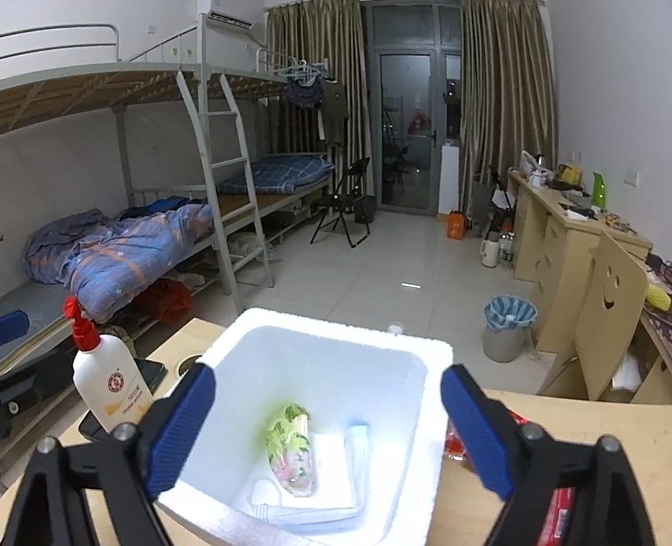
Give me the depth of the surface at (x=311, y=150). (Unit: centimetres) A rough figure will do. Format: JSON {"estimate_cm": 354}
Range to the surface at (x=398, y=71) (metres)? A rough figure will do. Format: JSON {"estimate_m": 2.98}
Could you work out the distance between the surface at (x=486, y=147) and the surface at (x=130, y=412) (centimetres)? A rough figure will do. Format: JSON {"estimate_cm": 344}
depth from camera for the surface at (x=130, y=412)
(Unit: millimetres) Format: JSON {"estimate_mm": 263}
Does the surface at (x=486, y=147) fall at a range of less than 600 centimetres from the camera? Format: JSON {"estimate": true}
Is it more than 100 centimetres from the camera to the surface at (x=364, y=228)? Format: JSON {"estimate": true}
